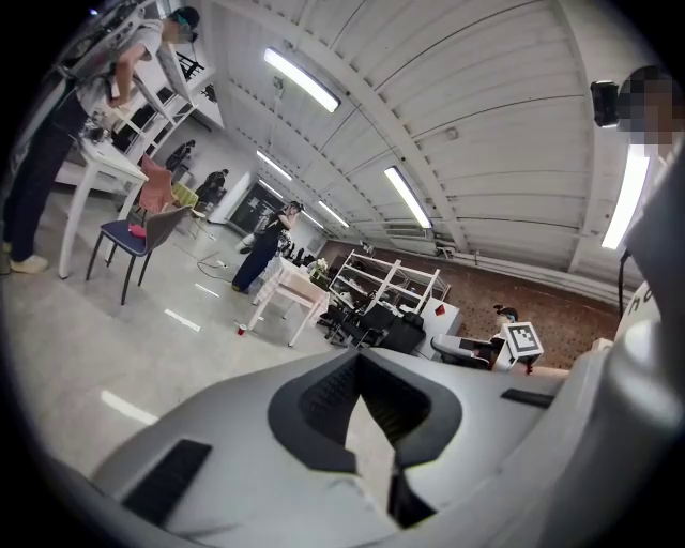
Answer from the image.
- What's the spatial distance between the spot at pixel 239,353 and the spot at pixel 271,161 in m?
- 4.13 m.
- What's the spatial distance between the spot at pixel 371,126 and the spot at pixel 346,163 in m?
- 1.04 m.
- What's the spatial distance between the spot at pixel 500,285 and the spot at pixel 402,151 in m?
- 2.55 m.
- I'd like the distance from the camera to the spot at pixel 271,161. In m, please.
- 3.26 m.
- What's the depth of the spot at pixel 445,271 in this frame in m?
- 2.99 m.
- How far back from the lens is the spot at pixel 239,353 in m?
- 1.04 m.
